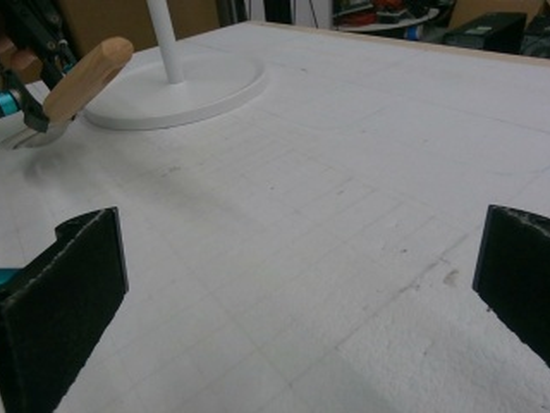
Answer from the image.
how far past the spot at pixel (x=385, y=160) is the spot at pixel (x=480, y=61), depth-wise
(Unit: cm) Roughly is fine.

around 14 cm

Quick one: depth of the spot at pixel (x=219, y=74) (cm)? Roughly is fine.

around 42 cm

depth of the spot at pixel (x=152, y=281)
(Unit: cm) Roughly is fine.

around 19 cm

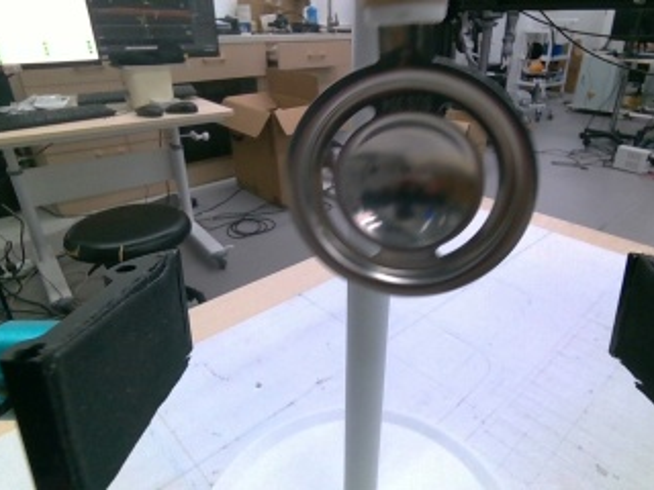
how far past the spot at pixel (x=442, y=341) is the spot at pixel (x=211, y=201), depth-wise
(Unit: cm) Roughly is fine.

around 211 cm

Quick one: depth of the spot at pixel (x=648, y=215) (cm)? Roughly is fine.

around 239 cm

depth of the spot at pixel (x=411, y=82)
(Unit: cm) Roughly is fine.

around 13 cm

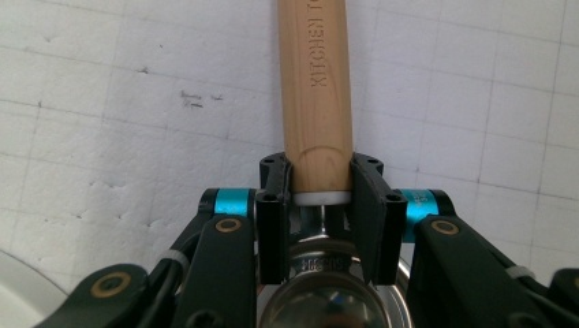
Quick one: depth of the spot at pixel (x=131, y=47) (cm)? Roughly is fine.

around 11 cm

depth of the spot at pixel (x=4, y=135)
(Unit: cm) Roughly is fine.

around 11 cm

